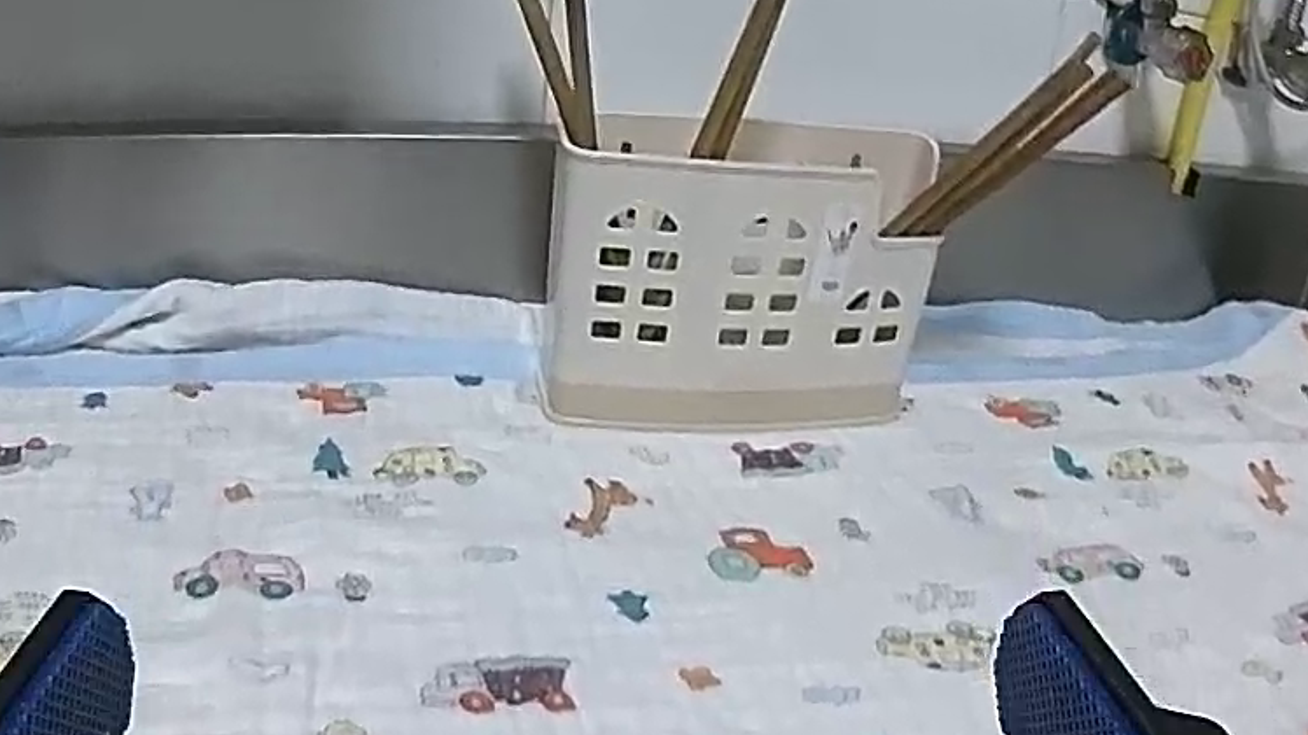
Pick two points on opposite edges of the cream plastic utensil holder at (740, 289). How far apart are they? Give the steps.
Real span ≈ 15.5 cm
Edge pixels: (735, 428), (750, 122)
Span in the image = sqrt((750 - 735)^2 + (428 - 122)^2) = 306 px
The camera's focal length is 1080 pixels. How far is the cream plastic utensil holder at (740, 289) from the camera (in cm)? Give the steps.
Depth = focal length * real span / span in the image = 1080 * 15.5 / 306 = 54.7 cm
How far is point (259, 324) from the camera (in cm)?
56.8
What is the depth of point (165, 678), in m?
0.354
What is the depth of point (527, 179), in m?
0.592
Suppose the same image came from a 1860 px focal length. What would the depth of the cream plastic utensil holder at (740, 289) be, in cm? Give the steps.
Depth = focal length * real span / span in the image = 1860 * 15.5 / 306 = 94.2 cm
